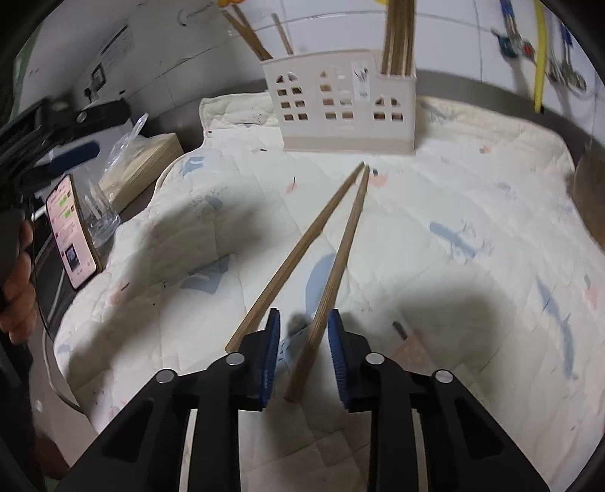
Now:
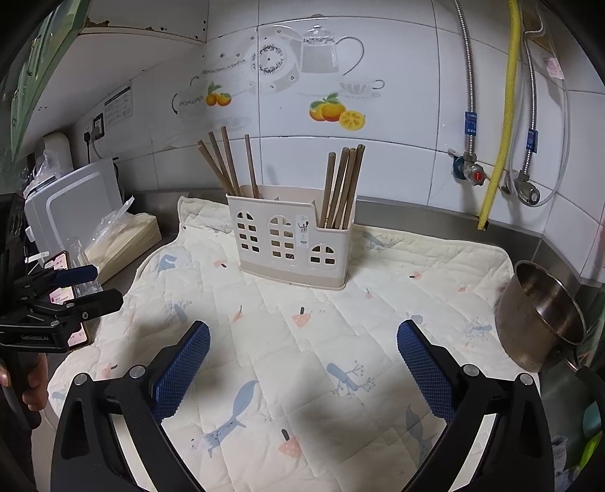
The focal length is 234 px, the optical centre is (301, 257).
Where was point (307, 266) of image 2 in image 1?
[370, 126]
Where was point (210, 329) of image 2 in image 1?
[256, 209]
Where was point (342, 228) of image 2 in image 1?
[407, 75]
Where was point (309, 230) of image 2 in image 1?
[370, 78]
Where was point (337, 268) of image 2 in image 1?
[406, 126]
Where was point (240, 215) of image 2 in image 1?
[280, 79]
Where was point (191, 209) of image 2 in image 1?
[216, 109]
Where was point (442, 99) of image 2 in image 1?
out of view
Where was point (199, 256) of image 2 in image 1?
[232, 150]
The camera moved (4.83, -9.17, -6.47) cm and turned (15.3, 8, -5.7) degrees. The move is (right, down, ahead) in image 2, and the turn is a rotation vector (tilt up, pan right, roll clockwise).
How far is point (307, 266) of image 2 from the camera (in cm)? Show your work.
In image 1: (370, 126)
Lens distortion: too large to triangulate
Depth ≈ 34.0 cm
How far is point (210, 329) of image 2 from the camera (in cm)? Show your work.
In image 1: (256, 209)
Lens distortion: too large to triangulate
Depth ≈ 28.3 cm
